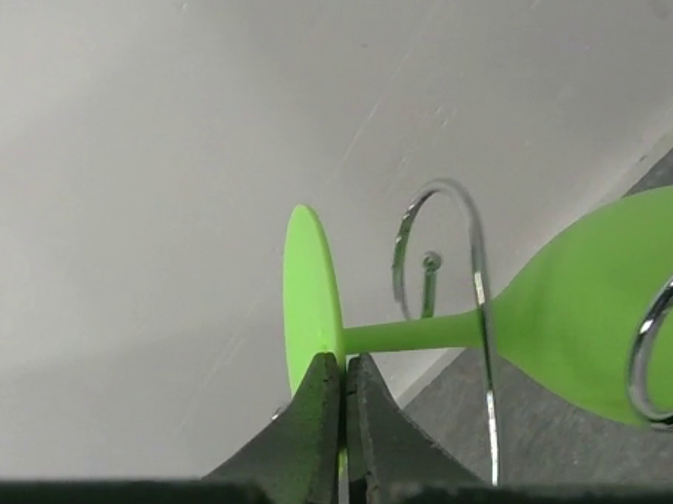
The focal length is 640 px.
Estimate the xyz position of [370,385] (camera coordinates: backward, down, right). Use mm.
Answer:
(-119, 25, 6)

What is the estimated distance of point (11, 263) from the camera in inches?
23.54

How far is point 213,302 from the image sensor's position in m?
0.67

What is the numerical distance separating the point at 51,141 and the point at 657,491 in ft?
1.77

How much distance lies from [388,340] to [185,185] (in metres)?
0.43

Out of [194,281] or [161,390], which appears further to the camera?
[161,390]

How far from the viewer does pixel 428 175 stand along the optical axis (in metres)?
0.56

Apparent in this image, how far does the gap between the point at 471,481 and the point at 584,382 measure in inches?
3.16

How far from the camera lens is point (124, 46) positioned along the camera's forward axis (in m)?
0.46

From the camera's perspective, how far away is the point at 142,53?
461 millimetres

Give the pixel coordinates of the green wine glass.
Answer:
(586, 337)

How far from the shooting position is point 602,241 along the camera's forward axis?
15.0cm

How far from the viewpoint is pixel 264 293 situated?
0.67 m

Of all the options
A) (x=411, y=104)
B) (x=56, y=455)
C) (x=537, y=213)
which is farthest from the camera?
(x=56, y=455)

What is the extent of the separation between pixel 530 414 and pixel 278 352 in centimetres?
29.4

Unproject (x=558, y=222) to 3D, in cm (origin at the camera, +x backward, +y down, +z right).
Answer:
(-61.8, -2.8, 21.6)

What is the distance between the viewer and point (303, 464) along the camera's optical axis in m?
0.08
